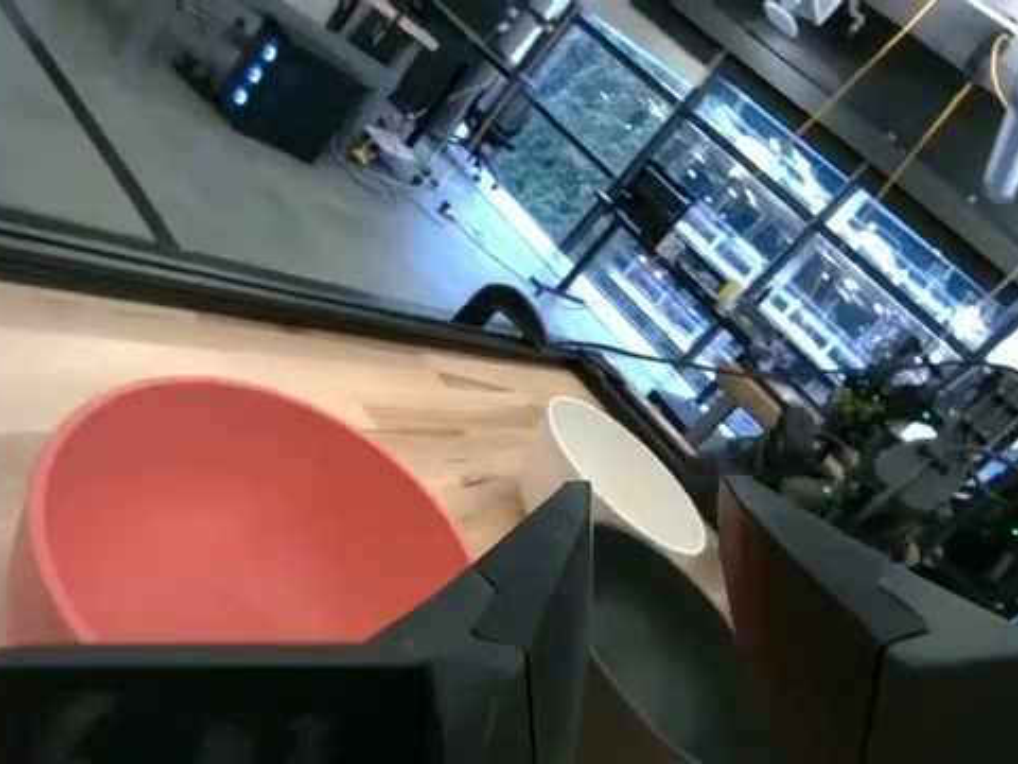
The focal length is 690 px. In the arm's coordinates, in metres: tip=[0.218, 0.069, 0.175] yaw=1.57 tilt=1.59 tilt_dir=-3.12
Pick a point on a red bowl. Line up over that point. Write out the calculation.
Red bowl: at (223, 510)
Going straight down, the gripper lands: below the picture
Offset right in the picture ~ -0.061 m
Offset up in the picture ~ 0.139 m
Picture right, in the arm's axes = (cos(yaw), sin(yaw)) = (cos(1.57), sin(1.57)) = (0.001, 1.000)
Picture up, in the arm's axes = (-sin(yaw), cos(yaw)) = (-1.000, 0.001)
Move = offset right * picture right + offset up * picture up = -0.061 * (0.001, 1.000) + 0.139 * (-1.000, 0.001) = (-0.139, -0.061) m
New position = tip + move = (0.218, 0.069) + (-0.139, -0.061) = (0.079, 0.008) m
Distance to move = sqrt((-0.139)**2 + (-0.061)**2) = 0.152 m
Lined up before the move (within 0.02 m)? 0.152 >= 0.02, so no
